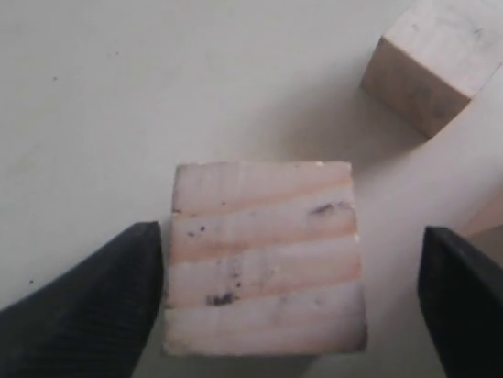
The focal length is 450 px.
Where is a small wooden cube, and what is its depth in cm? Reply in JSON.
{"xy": [263, 276], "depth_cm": 10.8}
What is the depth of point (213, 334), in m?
0.103
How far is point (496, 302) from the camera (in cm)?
8.2
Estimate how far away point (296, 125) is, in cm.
18.6
